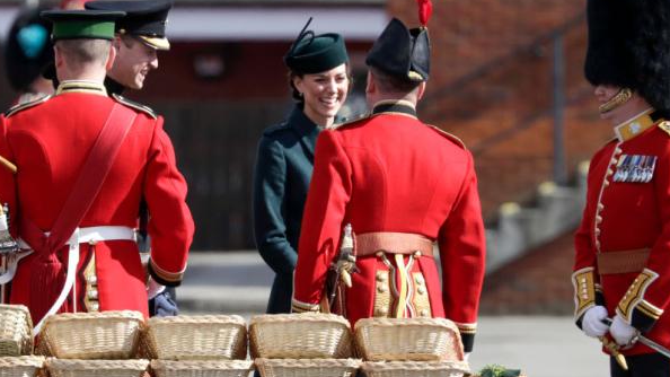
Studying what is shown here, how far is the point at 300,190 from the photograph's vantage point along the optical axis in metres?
13.8

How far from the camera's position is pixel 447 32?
31312mm

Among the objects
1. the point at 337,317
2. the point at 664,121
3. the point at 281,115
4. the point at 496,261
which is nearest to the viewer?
the point at 337,317

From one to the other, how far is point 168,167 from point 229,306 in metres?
19.5

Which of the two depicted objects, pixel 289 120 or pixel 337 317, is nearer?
pixel 337 317

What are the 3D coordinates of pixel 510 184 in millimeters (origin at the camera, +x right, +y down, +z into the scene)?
(1564, -35, 31274)

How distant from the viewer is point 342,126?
1204cm

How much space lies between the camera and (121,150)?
37.9ft

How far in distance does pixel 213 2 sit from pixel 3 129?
108 ft

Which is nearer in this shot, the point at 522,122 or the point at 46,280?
the point at 46,280

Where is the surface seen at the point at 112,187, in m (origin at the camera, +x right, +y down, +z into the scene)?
(-0.74, 0.00, 11.57)

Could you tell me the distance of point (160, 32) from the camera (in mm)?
12580

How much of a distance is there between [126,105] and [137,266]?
55cm

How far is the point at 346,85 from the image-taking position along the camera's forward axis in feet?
45.3

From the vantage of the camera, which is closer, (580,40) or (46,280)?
(46,280)

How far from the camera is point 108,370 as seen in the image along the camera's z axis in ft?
33.9

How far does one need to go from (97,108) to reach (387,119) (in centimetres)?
108

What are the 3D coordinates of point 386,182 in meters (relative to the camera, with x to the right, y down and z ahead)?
(0.17, -0.02, 11.90)

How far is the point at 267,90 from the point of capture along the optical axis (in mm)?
45866

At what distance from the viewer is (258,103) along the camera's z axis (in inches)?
1802

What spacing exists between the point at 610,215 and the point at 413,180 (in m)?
0.88

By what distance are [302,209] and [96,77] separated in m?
2.24

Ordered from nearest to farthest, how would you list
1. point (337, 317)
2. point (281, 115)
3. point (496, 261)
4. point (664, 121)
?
point (337, 317), point (664, 121), point (496, 261), point (281, 115)
